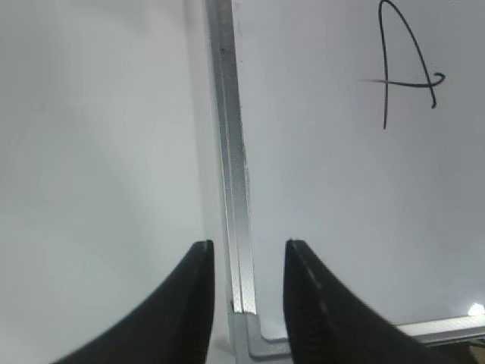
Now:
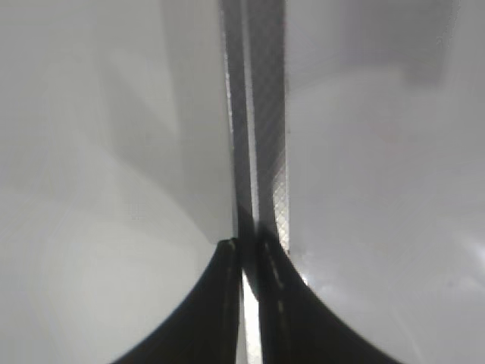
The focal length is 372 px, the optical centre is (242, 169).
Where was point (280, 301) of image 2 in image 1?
on the gripper
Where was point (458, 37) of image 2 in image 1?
out of view
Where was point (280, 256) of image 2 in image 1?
on the gripper
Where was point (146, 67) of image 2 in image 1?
out of view
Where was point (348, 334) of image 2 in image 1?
on the gripper
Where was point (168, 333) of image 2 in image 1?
on the gripper
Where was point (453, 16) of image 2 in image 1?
out of view
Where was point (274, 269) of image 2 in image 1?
on the gripper
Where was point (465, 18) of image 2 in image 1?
out of view
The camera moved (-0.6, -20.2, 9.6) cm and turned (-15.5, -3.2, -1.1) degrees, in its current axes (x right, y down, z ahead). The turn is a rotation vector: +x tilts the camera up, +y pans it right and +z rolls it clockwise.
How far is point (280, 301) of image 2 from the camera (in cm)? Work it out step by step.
Same point in image 1: it moves with the camera, so can't triangulate
Estimated depth: about 8.2 cm
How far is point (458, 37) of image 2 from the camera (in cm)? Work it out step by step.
Same point in image 1: out of view, so can't triangulate
Estimated depth: about 10.1 cm
